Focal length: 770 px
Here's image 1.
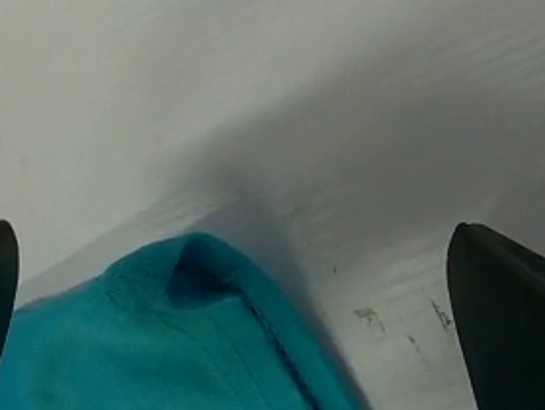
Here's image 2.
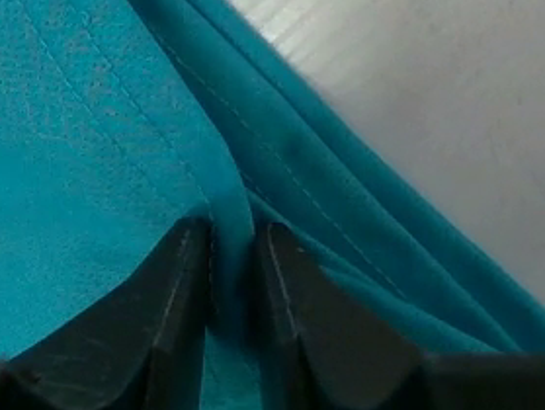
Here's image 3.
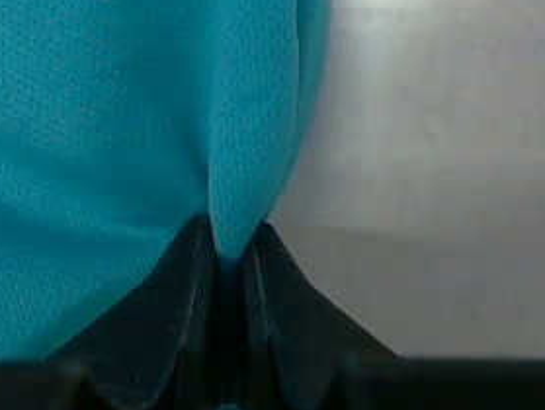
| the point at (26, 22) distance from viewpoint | 136 mm. |
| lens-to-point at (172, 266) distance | 116 mm. |
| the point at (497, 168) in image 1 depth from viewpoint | 159 mm. |
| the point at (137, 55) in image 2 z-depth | 146 mm. |
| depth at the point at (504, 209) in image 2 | 150 mm. |
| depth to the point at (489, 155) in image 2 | 148 mm. |
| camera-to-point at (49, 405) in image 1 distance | 210 mm. |
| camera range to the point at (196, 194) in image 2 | 151 mm. |
